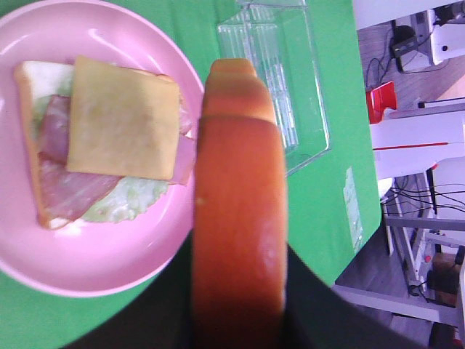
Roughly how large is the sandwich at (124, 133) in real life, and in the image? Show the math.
Physical size ≈ 13.1 cm
Edge pixels: (26, 148), (191, 124)
Size in pixels = √((191 − 26)² + (148 − 124)²) = 167 px
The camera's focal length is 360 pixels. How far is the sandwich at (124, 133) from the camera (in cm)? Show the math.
Distance = focal length × physical size / size in pixels = 360 × 13.1 / 167 = 28.2 cm
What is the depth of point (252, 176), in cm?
6.8
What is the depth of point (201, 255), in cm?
6.8
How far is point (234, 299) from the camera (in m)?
0.067
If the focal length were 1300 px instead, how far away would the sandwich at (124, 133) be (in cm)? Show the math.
Distance = focal length × physical size / size in pixels = 1300 × 13.1 / 167 = 102.0 cm
